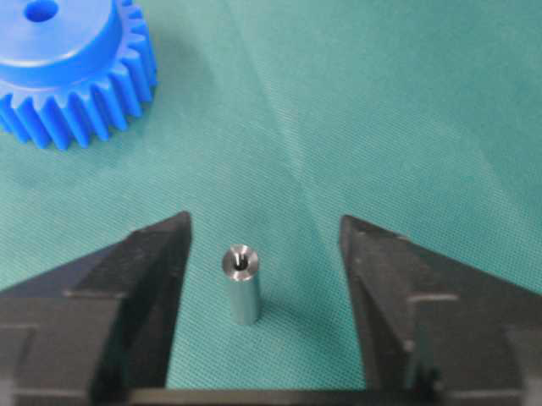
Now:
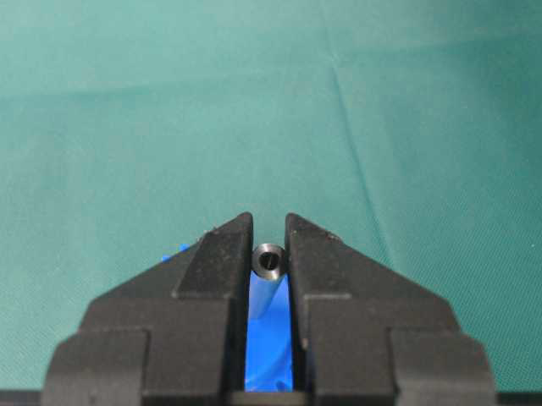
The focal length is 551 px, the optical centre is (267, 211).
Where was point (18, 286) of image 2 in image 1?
out of view
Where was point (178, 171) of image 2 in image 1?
out of view
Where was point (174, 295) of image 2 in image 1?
on the gripper
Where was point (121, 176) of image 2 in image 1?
out of view
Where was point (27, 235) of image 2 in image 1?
out of view
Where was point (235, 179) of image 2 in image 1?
out of view
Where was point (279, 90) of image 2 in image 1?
out of view
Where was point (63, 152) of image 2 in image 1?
out of view
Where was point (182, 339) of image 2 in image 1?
on the gripper
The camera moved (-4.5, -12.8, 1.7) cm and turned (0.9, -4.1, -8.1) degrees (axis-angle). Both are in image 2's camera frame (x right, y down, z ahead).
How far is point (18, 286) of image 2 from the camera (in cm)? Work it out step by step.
In image 1: out of view, so can't triangulate
Depth ≈ 26.4 cm
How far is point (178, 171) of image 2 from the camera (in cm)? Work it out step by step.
In image 1: out of view, so can't triangulate
Depth ≈ 29.5 cm
